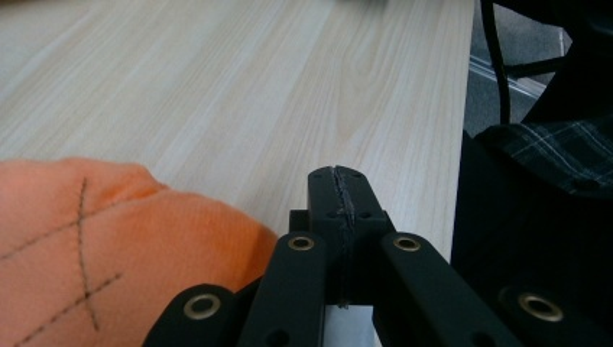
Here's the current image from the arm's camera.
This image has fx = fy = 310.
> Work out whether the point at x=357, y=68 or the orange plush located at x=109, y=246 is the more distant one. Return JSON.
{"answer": "point at x=357, y=68"}
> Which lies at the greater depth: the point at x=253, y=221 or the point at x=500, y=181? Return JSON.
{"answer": "point at x=500, y=181"}
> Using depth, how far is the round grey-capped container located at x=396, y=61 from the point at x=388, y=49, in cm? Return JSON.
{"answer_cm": null}
